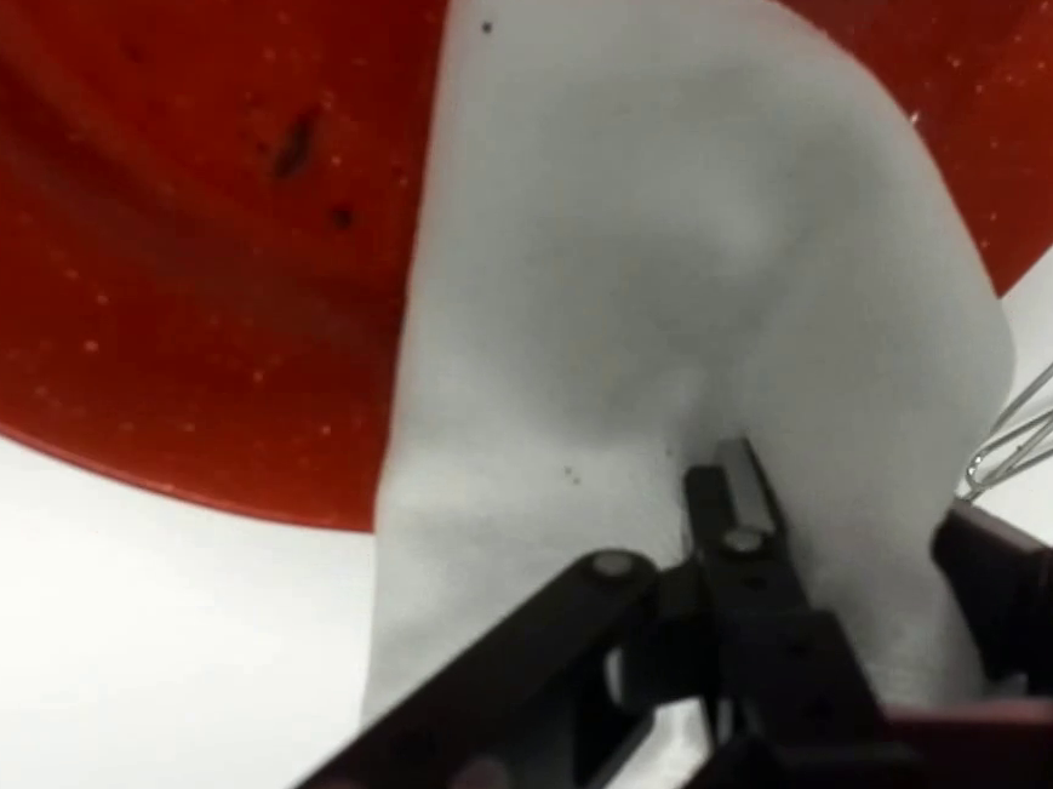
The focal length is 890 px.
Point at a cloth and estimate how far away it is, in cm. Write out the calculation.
Position in the image: (653, 245)
Edges: (401, 343), (1009, 385)
Size in the image = sqrt((1009 - 401)^2 + (385 - 343)^2) = 609 px
True size ≈ 10.5 cm
Depth = focal length * true size / size in the image = 890 * 10.5 / 609 = 15.3 cm
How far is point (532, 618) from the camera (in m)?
0.11
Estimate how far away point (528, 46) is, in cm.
15.0
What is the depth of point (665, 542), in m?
0.16
